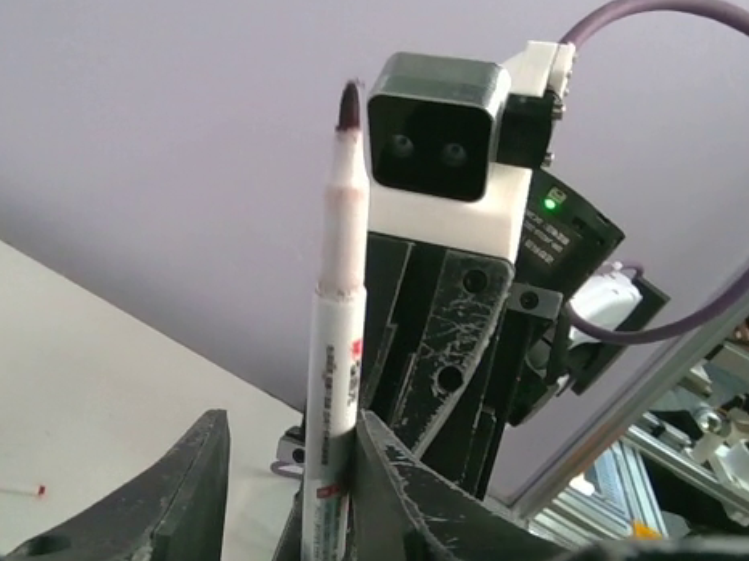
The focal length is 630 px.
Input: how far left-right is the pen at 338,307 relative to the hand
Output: right: 0.01 metres
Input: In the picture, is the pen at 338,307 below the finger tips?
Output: no
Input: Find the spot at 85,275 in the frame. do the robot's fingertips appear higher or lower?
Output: lower
